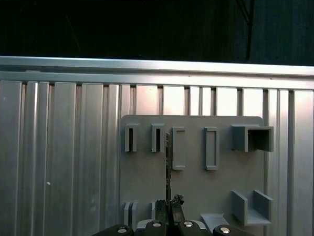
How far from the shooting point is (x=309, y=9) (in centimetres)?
119.9

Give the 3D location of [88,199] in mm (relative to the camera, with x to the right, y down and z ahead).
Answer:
(-99, 117, 295)

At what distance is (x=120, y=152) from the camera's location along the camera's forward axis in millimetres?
296

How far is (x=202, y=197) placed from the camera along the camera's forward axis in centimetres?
29.7

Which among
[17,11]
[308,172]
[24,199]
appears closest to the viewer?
[24,199]

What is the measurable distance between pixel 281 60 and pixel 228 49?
0.305 meters

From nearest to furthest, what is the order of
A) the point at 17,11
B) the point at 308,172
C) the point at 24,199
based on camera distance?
the point at 24,199
the point at 308,172
the point at 17,11

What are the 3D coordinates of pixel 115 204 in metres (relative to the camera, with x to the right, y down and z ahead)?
(-0.060, 0.124, 0.296)

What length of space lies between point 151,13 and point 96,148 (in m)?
1.044

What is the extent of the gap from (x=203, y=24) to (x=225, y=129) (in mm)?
1014

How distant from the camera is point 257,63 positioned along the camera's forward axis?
3.786ft

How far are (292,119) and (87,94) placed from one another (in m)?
0.307

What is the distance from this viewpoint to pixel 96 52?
1.117 m

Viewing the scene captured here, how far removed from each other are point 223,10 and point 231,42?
187mm

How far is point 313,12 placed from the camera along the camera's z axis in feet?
3.935

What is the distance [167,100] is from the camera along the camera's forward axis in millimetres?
304

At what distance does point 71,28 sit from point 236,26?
90.6 cm

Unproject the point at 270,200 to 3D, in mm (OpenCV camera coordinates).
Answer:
(145, 106, 263)

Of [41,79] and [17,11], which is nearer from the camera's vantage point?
[41,79]

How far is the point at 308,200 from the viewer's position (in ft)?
1.014

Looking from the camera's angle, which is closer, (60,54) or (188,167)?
(188,167)

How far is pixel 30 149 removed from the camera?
293 mm

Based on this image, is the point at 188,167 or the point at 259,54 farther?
the point at 259,54
